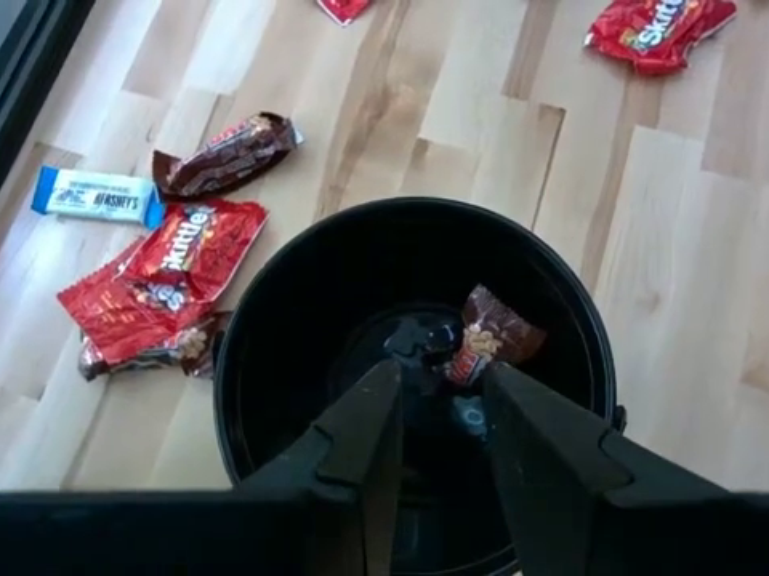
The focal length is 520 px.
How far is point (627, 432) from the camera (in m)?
0.286
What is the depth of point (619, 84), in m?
0.335
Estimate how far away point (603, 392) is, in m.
0.185
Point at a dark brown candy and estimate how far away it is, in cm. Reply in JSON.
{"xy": [489, 338], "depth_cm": 23.8}
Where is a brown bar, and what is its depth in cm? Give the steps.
Pixel: (225, 154)
Edge pixels: (156, 184), (296, 132)
Size in the image = sqrt((296 - 156)^2 + (184 - 132)^2) = 149 px
Physical size: about 9.4 cm
Depth = focal length * physical size / size in the image = 520 * 9.4 / 149 = 32.8 cm
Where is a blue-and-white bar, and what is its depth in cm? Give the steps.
Pixel: (96, 197)
Edge pixels: (95, 220), (102, 174)
Size in the image = sqrt((102 - 95)^2 + (220 - 174)^2) = 47 px
Physical size: about 3.2 cm
Depth = focal length * physical size / size in the image = 520 * 3.2 / 47 = 35.4 cm
